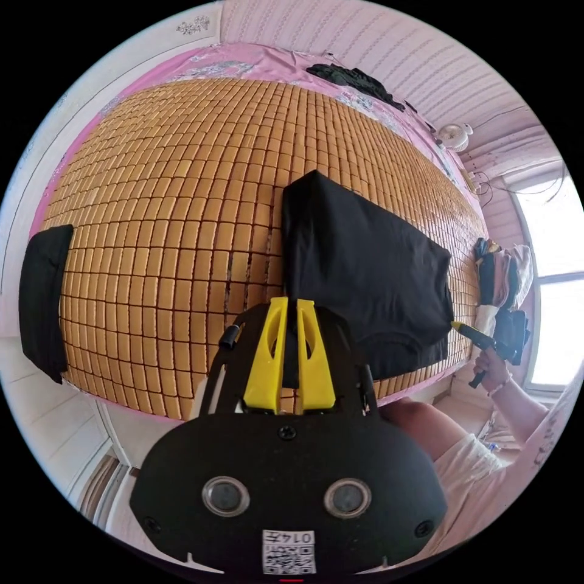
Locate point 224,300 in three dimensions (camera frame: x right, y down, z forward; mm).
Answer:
(-95, 5, 218)

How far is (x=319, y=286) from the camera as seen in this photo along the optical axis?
25.3 centimetres

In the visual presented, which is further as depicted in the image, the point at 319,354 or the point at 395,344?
the point at 395,344

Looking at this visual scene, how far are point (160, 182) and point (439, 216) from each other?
0.79 m

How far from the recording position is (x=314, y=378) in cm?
6.9

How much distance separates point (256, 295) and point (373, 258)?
8.27 inches

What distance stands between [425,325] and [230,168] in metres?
0.53

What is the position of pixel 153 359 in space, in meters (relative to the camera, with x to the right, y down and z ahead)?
(-0.203, 0.090, 0.184)

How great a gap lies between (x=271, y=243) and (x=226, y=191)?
0.381ft

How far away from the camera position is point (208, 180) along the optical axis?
218 millimetres

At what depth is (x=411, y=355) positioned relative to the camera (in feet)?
1.08

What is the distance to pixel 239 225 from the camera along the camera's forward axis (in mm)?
226

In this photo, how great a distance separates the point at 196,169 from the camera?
21.2 centimetres

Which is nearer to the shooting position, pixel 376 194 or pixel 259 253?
pixel 259 253

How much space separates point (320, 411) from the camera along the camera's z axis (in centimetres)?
5.9

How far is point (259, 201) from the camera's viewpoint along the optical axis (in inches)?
9.45

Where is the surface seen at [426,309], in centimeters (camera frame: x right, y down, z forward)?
(32.0, 3.1, 34.4)

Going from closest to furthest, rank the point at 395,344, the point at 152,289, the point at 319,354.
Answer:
the point at 319,354 < the point at 152,289 < the point at 395,344

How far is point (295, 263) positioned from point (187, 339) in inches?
7.30

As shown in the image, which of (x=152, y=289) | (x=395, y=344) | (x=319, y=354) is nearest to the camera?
(x=319, y=354)

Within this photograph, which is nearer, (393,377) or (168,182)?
(168,182)

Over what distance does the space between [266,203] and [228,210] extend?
60 millimetres

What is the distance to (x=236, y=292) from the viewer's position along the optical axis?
222 millimetres
